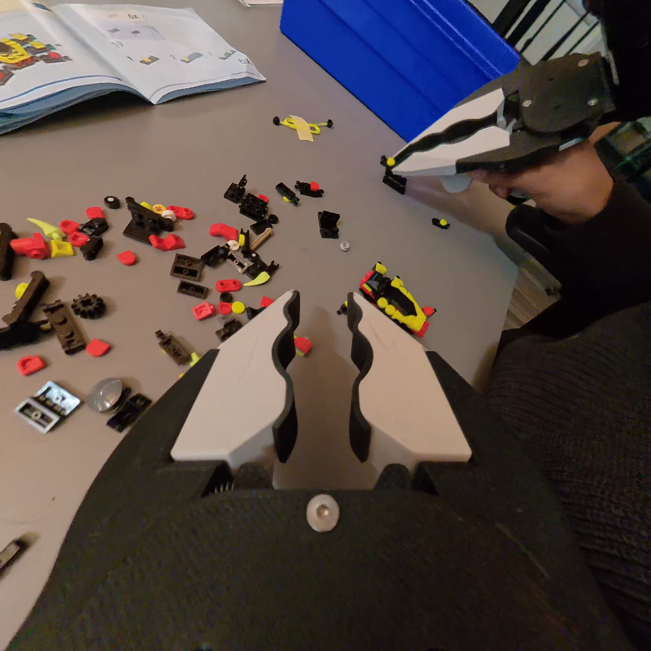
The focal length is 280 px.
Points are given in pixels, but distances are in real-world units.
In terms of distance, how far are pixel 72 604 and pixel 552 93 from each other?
35.4 cm

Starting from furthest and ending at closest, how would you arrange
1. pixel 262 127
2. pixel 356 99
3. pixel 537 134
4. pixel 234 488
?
pixel 356 99 > pixel 262 127 > pixel 537 134 > pixel 234 488

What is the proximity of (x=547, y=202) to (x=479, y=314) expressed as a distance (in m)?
0.12

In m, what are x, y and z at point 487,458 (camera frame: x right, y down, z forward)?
(0.037, 0.030, 0.063)

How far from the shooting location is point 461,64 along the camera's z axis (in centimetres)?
28.9

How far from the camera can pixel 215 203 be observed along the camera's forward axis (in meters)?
0.21

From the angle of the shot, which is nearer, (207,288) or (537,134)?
(207,288)

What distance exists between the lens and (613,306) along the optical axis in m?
0.29

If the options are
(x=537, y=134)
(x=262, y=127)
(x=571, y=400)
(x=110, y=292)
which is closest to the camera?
(x=110, y=292)

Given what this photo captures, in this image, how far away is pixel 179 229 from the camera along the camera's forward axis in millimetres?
187

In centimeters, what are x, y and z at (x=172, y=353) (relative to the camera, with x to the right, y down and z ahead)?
(-8.3, 1.5, 15.3)

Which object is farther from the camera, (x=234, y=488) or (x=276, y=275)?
(x=276, y=275)

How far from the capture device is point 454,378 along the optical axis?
3.31 inches

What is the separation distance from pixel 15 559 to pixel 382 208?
331 mm

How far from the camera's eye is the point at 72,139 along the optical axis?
18.1 centimetres

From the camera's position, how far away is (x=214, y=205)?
8.11 inches

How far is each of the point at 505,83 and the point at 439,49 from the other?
0.10m

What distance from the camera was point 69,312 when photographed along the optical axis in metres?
0.14

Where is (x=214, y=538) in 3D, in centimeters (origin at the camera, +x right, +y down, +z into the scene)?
(-1.9, 3.6, 4.7)

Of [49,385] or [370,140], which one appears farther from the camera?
[370,140]

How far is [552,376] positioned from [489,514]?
19.8cm

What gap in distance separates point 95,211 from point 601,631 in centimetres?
24.3

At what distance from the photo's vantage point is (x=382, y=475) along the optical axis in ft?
0.20
